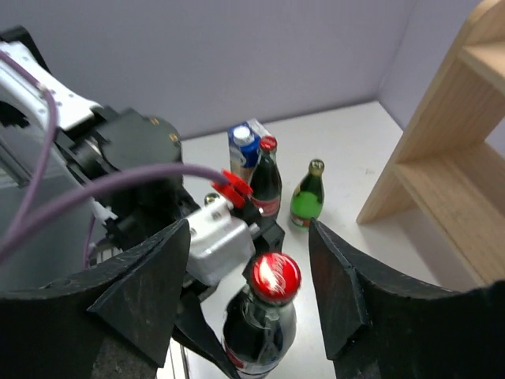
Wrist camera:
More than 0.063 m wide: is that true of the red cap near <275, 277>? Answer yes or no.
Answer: no
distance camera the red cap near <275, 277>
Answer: ~16.2 cm
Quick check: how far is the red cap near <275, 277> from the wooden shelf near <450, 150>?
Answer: ~53.3 cm
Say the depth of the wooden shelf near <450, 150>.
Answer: ~55.8 cm
